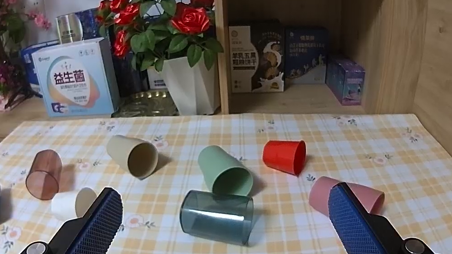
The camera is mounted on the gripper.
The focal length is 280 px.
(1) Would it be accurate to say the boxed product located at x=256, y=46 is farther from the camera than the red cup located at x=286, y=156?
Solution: Yes
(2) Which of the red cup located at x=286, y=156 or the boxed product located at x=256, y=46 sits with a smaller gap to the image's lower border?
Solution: The red cup
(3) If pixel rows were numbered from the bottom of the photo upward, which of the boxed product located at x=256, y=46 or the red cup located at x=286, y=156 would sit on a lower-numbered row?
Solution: The red cup
